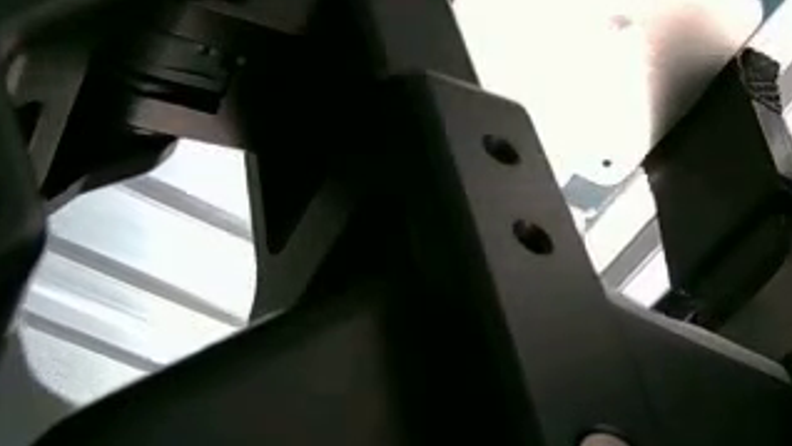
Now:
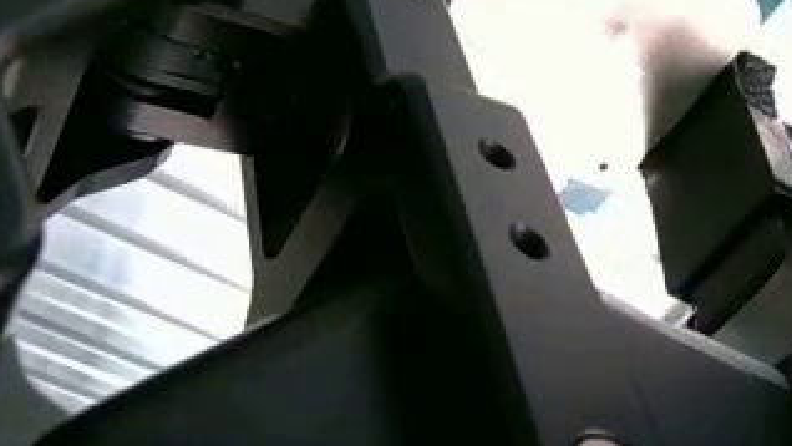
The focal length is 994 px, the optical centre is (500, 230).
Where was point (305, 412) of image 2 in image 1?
on the gripper
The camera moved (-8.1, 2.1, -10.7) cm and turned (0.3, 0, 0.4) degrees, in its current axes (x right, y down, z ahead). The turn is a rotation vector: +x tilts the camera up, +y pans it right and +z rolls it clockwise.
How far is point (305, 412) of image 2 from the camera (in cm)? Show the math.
In image 1: it moves with the camera, so can't triangulate
Depth: about 7.1 cm
